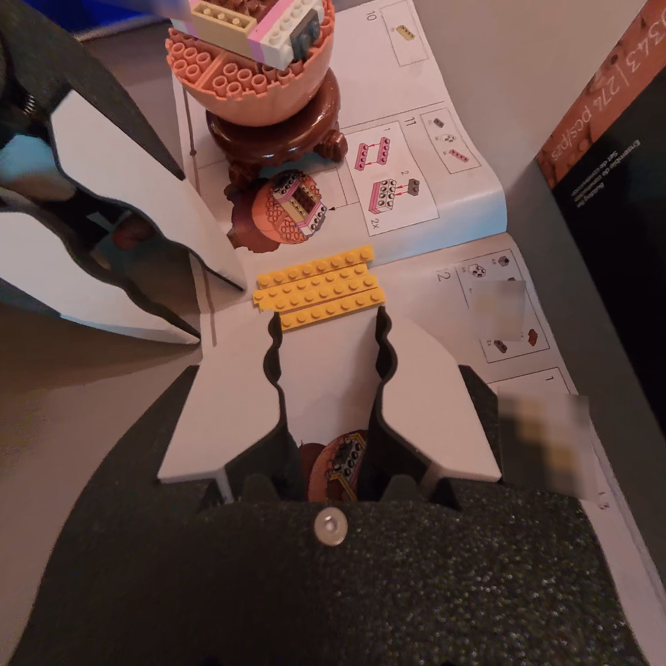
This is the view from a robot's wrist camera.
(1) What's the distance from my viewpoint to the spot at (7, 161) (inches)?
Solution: 4.3 inches
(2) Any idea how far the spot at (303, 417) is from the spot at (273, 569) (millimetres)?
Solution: 99 millimetres
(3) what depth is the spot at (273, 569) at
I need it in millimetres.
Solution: 44 millimetres
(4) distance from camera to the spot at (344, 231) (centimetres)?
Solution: 15.5 centimetres
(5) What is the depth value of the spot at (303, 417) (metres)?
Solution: 0.142 metres
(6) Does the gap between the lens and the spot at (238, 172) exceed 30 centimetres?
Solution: no
